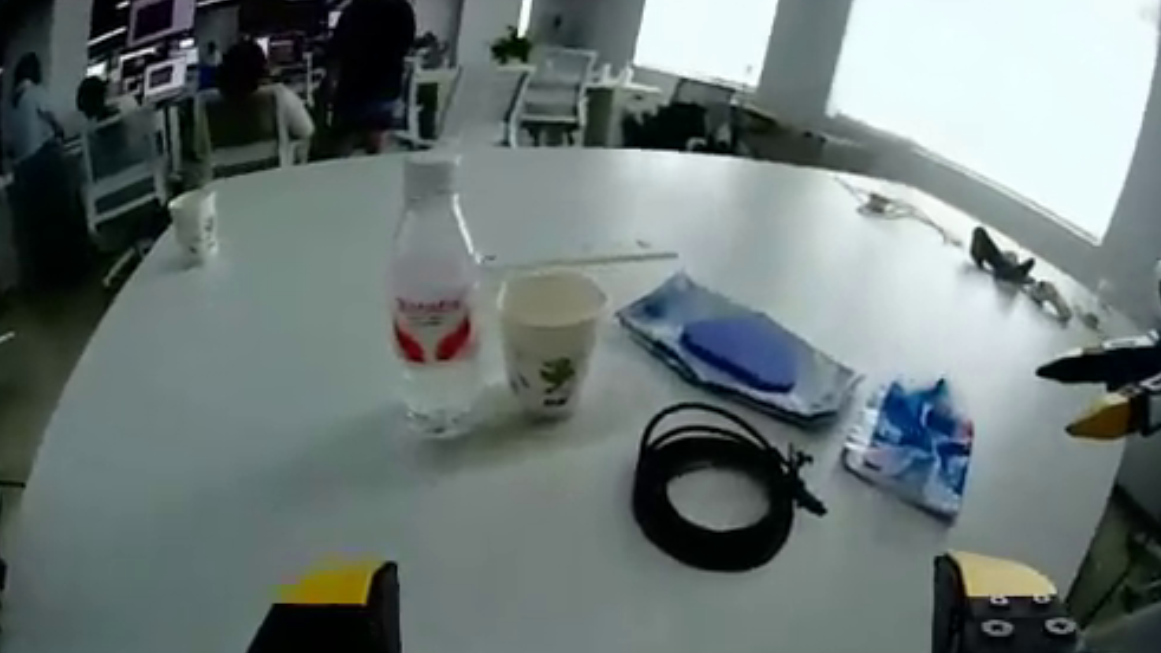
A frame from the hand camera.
Which sideways nudge to the blue-white packet at pixel <911, 438> is the risky one with the white cup at pixel <547, 308> nearby, left or right from the camera's view?
=> left
In a left-right mirrored copy of the photo, which side of the white cup at pixel <547, 308> is the blue-white packet at pixel <911, 438> on, right or left?
=> left
